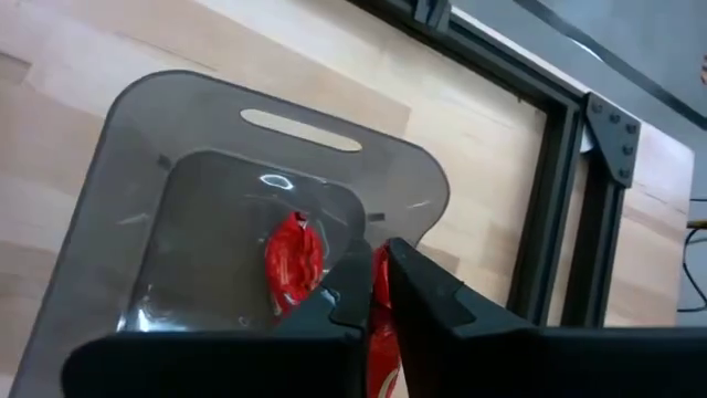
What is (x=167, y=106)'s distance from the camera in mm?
142

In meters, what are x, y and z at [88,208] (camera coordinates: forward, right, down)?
(0.125, -0.092, 0.004)

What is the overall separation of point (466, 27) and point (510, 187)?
12.2 cm

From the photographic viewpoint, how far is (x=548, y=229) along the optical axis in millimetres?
262

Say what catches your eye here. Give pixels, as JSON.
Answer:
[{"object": "red candy", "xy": [379, 290]}]

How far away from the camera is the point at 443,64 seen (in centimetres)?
26.9

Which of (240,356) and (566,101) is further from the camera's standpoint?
(566,101)

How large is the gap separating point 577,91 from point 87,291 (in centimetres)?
35.8

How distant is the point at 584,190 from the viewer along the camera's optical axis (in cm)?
28.7

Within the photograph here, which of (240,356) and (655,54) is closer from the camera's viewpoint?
(240,356)

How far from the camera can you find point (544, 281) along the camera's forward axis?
25.6 cm

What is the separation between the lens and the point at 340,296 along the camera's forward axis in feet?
0.230

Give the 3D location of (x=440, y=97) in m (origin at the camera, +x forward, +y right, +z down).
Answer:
(0.266, 0.065, -0.073)

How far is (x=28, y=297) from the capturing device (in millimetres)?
176

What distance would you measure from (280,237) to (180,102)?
0.298 feet

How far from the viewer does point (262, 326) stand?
0.685ft
